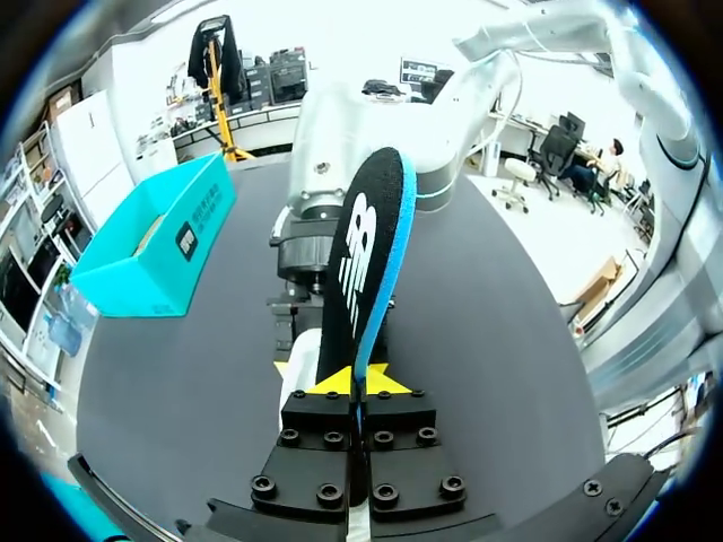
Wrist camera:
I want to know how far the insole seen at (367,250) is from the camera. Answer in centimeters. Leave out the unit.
10.2
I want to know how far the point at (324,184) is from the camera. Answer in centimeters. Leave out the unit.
22.2
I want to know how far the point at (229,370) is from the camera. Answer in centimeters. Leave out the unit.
26.9
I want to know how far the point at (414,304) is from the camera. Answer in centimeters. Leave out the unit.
34.3
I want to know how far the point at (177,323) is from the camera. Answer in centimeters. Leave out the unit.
30.9
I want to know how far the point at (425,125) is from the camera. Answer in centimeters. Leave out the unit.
22.7
